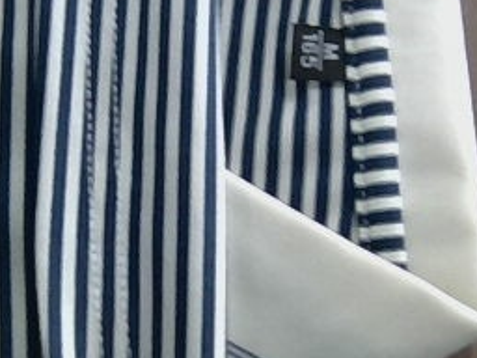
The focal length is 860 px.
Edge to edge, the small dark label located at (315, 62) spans 1.2 centimeters.
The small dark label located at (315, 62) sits 21.4 centimeters from the camera.
